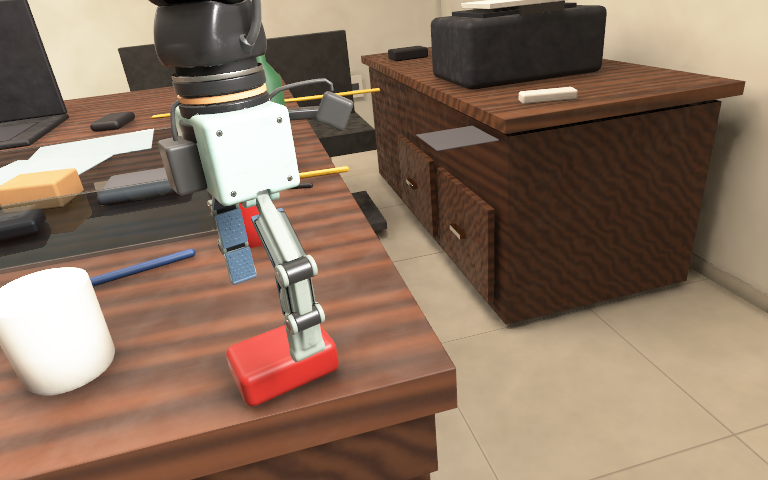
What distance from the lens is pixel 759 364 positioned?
1.475 metres

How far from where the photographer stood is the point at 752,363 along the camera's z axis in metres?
1.482

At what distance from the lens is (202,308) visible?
601 mm

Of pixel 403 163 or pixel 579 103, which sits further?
pixel 403 163

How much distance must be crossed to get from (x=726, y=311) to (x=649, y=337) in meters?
0.316

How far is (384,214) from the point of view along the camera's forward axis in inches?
105.78

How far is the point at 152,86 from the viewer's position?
2.793 m

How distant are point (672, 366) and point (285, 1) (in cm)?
328.8

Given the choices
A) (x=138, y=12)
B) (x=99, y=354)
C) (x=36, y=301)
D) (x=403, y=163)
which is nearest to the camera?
(x=36, y=301)

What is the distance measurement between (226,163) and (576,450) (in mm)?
1234

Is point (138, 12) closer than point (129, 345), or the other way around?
point (129, 345)

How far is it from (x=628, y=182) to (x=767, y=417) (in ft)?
2.390

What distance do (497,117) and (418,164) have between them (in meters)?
0.826

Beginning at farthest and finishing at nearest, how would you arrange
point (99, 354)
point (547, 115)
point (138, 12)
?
1. point (138, 12)
2. point (547, 115)
3. point (99, 354)

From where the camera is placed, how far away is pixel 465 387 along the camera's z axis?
150.0cm

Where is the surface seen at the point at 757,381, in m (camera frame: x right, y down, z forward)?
(1.029, 0.390, 1.418)

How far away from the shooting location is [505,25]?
167.9 cm

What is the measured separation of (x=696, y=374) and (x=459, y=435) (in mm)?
713

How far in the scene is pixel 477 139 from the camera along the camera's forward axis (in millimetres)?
1102

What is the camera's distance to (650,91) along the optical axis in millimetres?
1505

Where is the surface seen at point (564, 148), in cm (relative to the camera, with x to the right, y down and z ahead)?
(52.5, -26.6, 149.6)

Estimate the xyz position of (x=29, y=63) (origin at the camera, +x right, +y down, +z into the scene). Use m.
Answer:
(-1.172, -0.583, 1.701)

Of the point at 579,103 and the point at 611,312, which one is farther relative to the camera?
the point at 611,312
